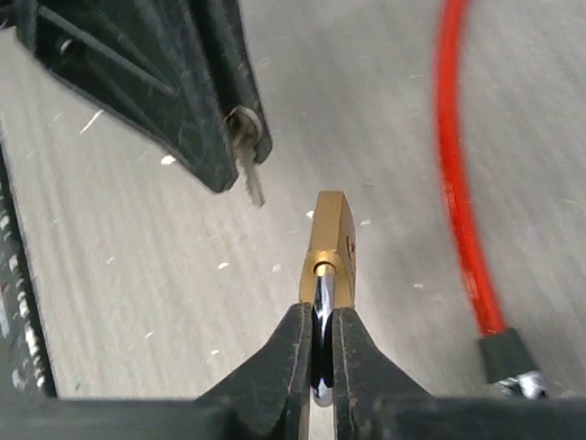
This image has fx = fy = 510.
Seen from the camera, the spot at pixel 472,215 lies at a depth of 25 cm.
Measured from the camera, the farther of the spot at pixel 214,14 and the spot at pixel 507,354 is the spot at pixel 507,354.
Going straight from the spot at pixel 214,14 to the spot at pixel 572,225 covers 19 cm.
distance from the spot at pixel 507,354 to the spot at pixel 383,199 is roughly 10 cm
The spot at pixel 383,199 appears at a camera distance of 28 cm.
